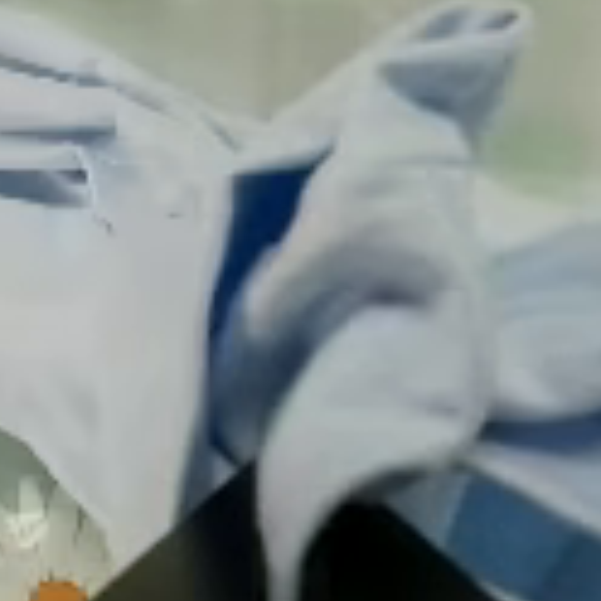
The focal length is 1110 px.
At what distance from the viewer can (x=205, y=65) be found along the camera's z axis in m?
0.388

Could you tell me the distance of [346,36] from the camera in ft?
1.186

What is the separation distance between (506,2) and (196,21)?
11.3 cm

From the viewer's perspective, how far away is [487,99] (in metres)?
0.337

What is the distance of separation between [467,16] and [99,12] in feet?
0.473

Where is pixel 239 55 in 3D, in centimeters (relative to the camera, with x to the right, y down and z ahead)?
(-2.1, -8.5, 38.2)

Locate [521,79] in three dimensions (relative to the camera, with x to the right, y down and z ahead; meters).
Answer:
(0.066, -0.067, 0.335)

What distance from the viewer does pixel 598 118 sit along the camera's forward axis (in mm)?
325

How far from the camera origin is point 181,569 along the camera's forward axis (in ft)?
0.475

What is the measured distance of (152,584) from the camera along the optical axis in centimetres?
14.0

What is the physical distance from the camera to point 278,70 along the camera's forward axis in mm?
375

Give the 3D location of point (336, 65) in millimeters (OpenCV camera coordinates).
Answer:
(12, -77, 364)

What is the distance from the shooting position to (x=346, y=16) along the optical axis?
0.361m

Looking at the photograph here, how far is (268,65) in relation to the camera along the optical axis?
0.377 metres
